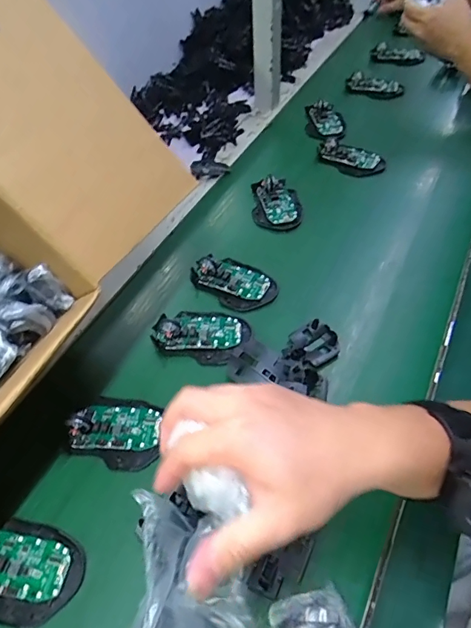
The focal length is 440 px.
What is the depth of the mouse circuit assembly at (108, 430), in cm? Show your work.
Opposite edges: (65, 425), (159, 425)
Real span ≈ 9.6 cm
Span in the image = 159 - 65 = 94 px
Distance from the camera = focal length × real span / span in the image = 440 × 9.6 / 94 = 44.9 cm
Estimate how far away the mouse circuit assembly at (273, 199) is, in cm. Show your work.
Opposite edges: (273, 175), (273, 231)
Real span ≈ 8.5 cm
Span in the image = 231 - 175 = 56 px
Distance from the camera = focal length × real span / span in the image = 440 × 8.5 / 56 = 66.8 cm
